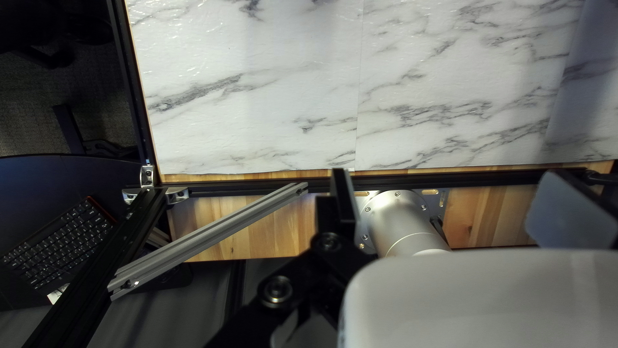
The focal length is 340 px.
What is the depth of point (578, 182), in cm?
12.7
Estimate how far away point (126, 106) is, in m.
1.359
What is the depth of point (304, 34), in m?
0.461
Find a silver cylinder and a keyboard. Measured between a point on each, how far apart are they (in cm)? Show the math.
Silver cylinder: pixel (402, 222), depth ≈ 48.5 cm
Keyboard: pixel (61, 235), depth ≈ 76.0 cm
Gap across the image ≈ 68.2 cm
Depth gap = 76.0 − 48.5 = 27.5 cm
Total distance = √(gap across the image² + depth gap²) = √(68.2² + 27.5²) = 73.5 cm
